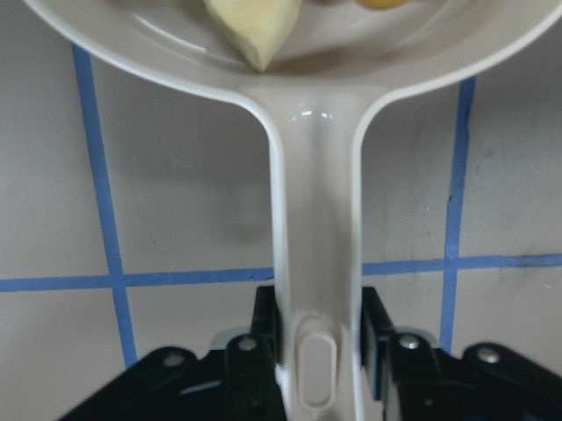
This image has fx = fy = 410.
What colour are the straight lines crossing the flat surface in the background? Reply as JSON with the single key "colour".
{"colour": "blue"}
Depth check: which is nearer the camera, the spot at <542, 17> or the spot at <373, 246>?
spot at <542, 17>
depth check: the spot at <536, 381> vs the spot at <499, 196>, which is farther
spot at <499, 196>
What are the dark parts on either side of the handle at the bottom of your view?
My gripper's fingers
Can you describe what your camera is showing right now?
A pale scoop-like object with a long handle is held between two gripper fingers, with a few yellowish pieces in its bowl, above a light surface marked with crossing lines.
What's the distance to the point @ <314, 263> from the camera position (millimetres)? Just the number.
151
